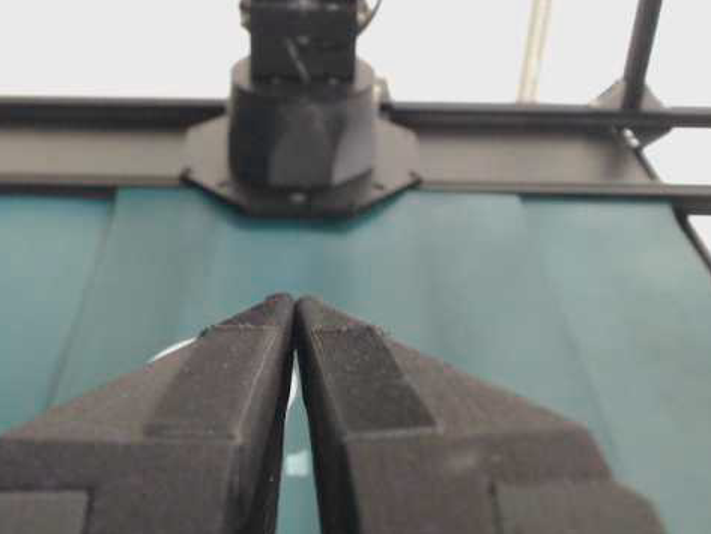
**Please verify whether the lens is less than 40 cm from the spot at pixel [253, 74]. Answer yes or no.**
no

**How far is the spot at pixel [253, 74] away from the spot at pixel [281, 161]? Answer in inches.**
2.7 in

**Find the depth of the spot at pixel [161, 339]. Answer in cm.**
58.8 cm

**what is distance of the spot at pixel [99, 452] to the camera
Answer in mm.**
91 mm

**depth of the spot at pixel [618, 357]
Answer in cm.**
59.8 cm

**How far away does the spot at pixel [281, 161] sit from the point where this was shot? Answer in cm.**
73.4 cm

